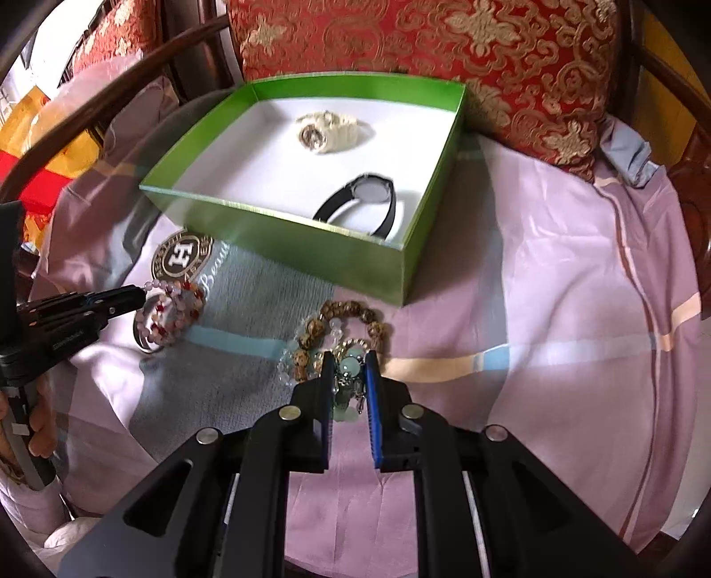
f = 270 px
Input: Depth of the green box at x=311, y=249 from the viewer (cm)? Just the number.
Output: 16
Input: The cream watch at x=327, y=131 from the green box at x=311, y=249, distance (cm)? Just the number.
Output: 15
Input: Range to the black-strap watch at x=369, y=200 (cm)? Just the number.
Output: 22
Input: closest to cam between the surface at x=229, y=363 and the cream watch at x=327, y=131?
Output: surface at x=229, y=363
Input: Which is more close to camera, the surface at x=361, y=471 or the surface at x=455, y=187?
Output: surface at x=361, y=471
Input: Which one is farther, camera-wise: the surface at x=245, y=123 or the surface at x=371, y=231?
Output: surface at x=245, y=123
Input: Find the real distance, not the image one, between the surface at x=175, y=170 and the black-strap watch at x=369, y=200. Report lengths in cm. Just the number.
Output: 22
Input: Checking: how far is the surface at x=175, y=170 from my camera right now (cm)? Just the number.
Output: 23
